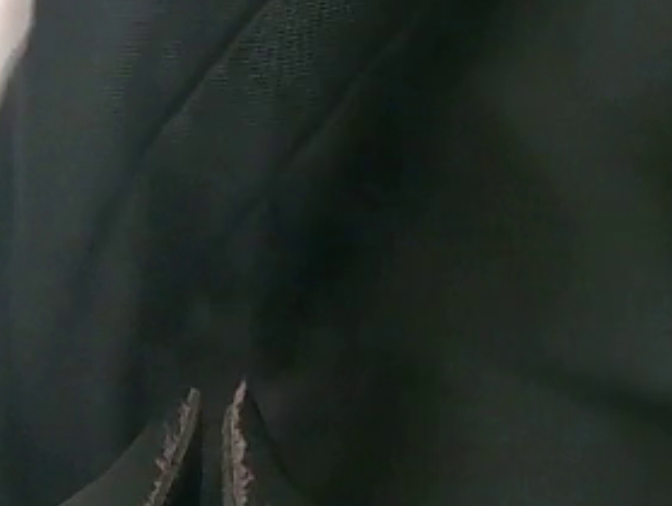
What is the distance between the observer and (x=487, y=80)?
227 mm

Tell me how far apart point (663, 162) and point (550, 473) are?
7.7 cm

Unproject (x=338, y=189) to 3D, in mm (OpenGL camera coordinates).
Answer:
(0, 15, -226)

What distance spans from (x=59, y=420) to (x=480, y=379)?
0.10 m

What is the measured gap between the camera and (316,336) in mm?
225

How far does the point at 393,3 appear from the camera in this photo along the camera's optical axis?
0.22m

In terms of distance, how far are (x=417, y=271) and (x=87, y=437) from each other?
87 millimetres

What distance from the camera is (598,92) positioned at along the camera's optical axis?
9.01 inches

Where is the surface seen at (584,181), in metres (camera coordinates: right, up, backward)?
(0.057, 0.016, -0.228)

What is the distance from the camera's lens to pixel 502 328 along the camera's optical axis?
22.7cm

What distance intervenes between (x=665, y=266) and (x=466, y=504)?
0.07 metres

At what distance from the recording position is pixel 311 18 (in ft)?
0.72

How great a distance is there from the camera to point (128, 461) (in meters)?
0.11

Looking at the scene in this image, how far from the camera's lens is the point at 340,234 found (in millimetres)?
226

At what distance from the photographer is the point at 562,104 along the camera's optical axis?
0.23m

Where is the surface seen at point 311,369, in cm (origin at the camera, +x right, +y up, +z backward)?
(-0.6, -2.8, -22.4)

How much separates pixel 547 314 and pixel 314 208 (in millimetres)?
60
